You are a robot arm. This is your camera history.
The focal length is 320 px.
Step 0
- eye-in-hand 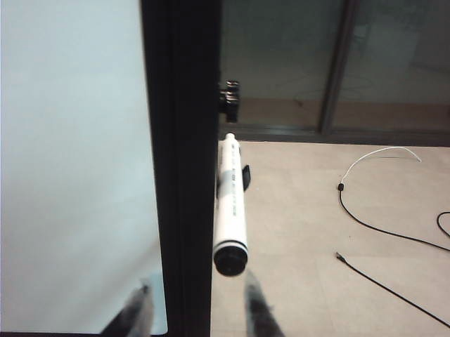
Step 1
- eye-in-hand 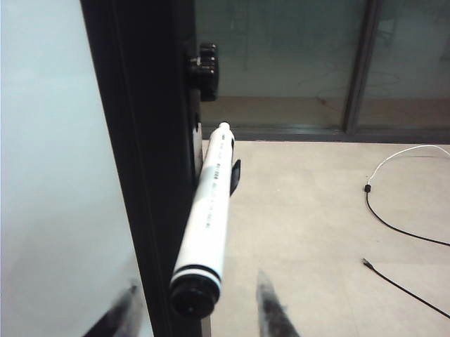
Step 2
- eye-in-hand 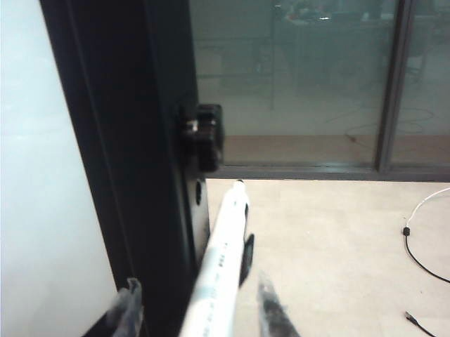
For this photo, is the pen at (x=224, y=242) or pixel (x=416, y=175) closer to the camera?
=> the pen at (x=224, y=242)
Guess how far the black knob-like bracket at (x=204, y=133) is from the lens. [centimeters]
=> approx. 10 cm
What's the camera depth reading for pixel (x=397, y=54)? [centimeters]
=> approx. 151 cm
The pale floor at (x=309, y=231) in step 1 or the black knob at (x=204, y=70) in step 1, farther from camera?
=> the pale floor
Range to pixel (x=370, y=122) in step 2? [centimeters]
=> approx. 171 cm
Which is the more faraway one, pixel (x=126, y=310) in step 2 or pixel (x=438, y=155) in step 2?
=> pixel (x=438, y=155) in step 2
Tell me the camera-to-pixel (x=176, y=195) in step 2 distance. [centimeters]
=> approx. 10 cm
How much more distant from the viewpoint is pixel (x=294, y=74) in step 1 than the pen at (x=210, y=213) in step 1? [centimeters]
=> approx. 162 cm
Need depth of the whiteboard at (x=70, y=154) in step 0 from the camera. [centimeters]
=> approx. 18 cm
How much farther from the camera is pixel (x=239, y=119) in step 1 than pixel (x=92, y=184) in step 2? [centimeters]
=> 178 cm
